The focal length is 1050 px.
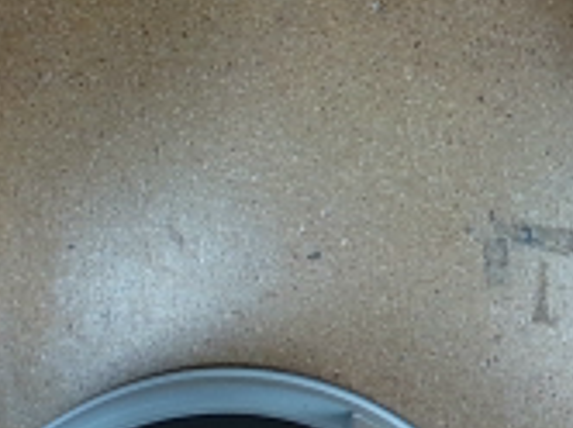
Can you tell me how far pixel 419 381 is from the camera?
0.517m

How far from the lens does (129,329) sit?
530mm

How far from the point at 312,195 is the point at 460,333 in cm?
9.9

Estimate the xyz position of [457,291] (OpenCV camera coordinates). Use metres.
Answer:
(0.083, 0.038, 0.513)

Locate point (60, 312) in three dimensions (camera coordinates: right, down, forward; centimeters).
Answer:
(-10.9, 4.7, 53.3)

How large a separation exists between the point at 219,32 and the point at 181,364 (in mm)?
163

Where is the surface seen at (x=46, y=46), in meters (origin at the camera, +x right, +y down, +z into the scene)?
(-0.118, -0.083, 0.529)

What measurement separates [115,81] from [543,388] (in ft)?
0.843

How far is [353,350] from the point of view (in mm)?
519

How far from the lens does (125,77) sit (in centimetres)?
52.6

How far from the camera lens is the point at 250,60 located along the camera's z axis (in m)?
0.519

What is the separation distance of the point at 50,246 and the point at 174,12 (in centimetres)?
13.0

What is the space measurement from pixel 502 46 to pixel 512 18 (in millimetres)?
15

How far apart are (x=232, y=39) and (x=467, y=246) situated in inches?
6.06

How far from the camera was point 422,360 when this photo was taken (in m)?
0.516

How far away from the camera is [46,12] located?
52.8 centimetres

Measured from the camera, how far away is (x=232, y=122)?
52.1cm

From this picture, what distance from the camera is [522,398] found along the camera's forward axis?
51.2 cm
